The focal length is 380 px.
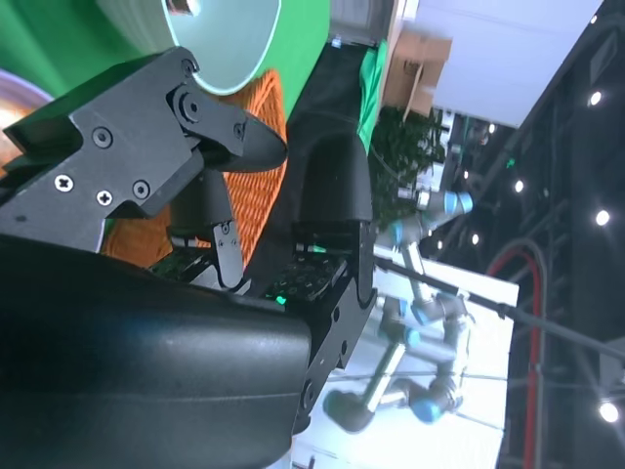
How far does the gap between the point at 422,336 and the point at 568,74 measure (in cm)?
452.7

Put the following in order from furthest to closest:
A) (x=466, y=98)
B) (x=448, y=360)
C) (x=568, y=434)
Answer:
1. (x=568, y=434)
2. (x=466, y=98)
3. (x=448, y=360)

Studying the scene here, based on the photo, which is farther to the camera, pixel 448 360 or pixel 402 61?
pixel 402 61

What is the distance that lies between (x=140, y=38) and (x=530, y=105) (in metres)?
2.91

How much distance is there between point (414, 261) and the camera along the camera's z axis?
5.894ft

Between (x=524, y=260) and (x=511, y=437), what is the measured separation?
218.7cm

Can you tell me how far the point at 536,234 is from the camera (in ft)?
15.94

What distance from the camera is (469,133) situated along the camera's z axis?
5.72 metres

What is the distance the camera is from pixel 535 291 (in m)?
4.65

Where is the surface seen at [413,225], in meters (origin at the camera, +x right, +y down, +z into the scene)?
(0.438, -0.038, 1.723)

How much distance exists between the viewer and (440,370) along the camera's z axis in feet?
5.73

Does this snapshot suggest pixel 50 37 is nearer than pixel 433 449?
Yes

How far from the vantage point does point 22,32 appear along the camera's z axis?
219 millimetres

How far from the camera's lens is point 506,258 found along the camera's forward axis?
555.3 centimetres

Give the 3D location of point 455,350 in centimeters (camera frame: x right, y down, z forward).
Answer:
(64.5, 54.4, 175.9)

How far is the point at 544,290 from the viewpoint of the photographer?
4.47m

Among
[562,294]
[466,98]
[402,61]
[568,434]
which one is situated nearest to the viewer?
[402,61]

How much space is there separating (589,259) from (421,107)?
2.66m

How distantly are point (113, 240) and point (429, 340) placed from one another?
1689mm

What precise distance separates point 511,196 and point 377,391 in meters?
5.08

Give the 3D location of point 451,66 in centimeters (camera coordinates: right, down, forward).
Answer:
(88.2, -109.1, 246.8)

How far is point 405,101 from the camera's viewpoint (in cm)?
246.7

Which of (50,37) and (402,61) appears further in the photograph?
(402,61)
